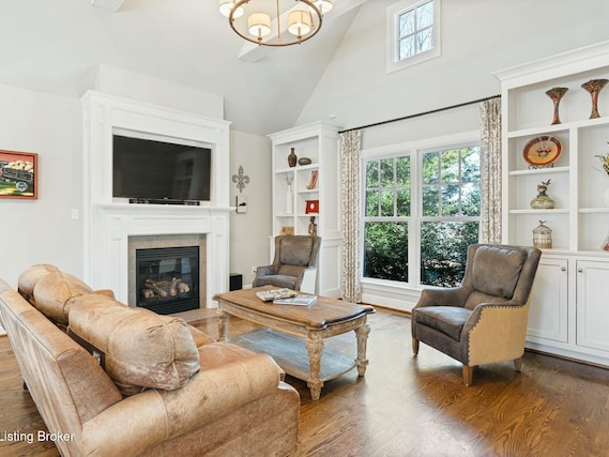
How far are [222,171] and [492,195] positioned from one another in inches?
133

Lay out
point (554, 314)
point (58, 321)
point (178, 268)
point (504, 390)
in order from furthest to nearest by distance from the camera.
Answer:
point (178, 268), point (554, 314), point (504, 390), point (58, 321)

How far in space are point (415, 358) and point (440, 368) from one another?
253 millimetres

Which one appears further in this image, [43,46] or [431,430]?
[43,46]

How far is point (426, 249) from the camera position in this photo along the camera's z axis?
4.85 meters

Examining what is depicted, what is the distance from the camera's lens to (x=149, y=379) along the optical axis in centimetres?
123

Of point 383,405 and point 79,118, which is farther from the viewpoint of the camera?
point 79,118

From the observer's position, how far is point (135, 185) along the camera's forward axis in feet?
14.6

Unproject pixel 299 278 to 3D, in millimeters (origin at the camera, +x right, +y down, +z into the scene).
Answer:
(-69, 623, 4625)

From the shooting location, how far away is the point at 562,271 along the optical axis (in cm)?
331

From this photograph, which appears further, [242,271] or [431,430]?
[242,271]

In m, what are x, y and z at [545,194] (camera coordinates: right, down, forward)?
(2.32, -0.33, 3.66)

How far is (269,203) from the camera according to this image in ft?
20.7

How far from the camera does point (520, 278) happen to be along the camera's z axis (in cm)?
299

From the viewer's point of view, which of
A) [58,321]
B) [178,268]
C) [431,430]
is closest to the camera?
[58,321]

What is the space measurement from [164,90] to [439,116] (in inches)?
134

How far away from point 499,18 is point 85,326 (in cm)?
475

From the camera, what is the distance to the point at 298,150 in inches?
242

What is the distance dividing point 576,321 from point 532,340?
42cm

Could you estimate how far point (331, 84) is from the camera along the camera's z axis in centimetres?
571

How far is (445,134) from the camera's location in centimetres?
450

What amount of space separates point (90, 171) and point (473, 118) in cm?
432

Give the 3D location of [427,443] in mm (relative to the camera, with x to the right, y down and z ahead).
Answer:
(662, 1161, 2033)
